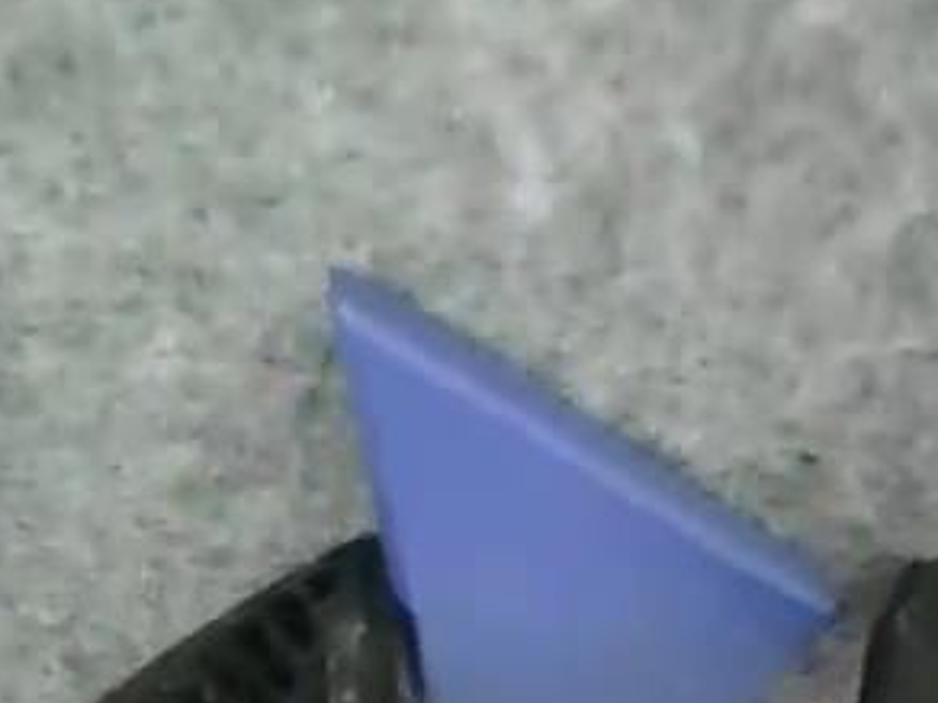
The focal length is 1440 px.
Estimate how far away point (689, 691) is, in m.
0.115
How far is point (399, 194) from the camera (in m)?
0.104
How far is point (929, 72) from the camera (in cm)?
10.3
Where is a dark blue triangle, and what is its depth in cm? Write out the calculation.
Location: (557, 592)
Endpoints: (405, 628), (787, 542)
Size in pixels = sqrt((787 - 405)^2 + (628 - 542)^2) = 392 px
True size ≈ 3.1 cm
Distance = focal length * true size / size in pixels = 1440 * 3.1 / 392 = 11.4 cm
